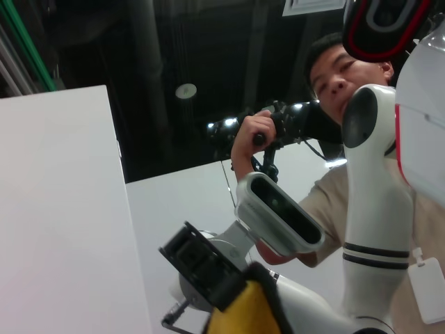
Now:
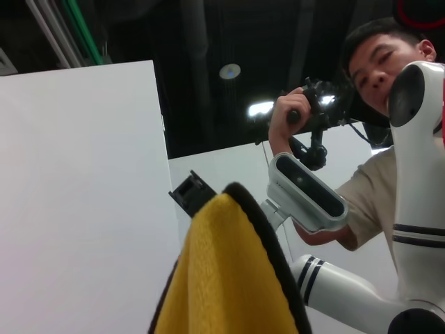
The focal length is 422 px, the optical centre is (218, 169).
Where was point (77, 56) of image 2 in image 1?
[27, 80]
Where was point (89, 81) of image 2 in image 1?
[39, 109]
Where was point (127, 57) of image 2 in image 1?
[80, 80]
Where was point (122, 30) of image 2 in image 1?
[74, 53]
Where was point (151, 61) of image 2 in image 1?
[104, 86]
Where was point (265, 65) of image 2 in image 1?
[221, 85]
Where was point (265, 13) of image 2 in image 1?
[218, 34]
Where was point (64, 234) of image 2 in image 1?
[16, 273]
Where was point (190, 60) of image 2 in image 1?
[145, 81]
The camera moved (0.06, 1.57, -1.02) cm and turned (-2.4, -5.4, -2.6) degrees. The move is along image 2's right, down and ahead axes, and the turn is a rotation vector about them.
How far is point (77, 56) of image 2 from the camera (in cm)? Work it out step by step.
Match in image 1: (27, 80)
Lens distortion: small
Corrected for the turn = (27, 80) rotated by (2.4, 5.4, 2.6) degrees = (76, 57)
Parallax in x = 76 - 77 = -1 px, too small to triangulate
Depth by eye ≈ 270.3 cm
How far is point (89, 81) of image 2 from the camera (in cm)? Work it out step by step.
Match in image 1: (39, 109)
Lens distortion: small
Corrected for the turn = (39, 109) rotated by (2.4, 5.4, 2.6) degrees = (86, 86)
Parallax in y = 86 - 81 = 5 px, too small to triangulate
Depth by eye ≈ 100.7 cm
